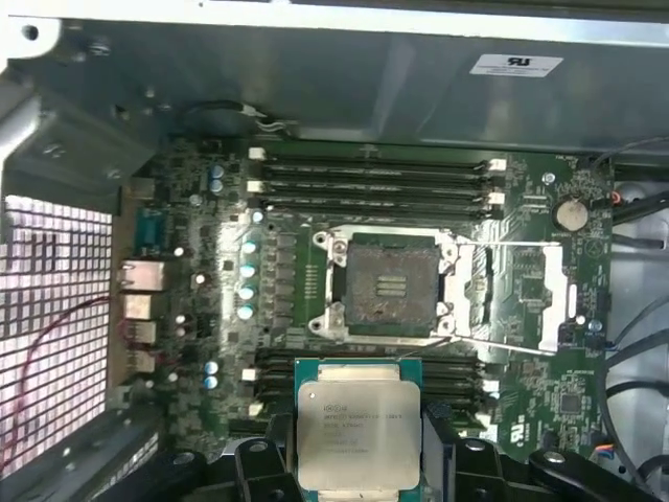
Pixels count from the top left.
Q: Find the real distance, not the image one, between the cpu at 358,419 and the socket at 387,286. (Unit: centimeters)
A: 13.2
Q: Tell me the distance from the viewpoint to the socket at 387,286. (Unit: centimeters)
A: 26.7
Q: Depth comparison between pixel 264,235 and the cpu at 358,419: which is farther?
A: pixel 264,235
Q: Tell me if pixel 430,54 is beyond 10 cm from the camera. Yes or no?
A: yes
Q: Can you tell how far pixel 177,314 is from the camera? (Unit: centimeters)
A: 26.9
Q: How far does the camera sit from pixel 442,468? (Unit: centimeters)
A: 11.1
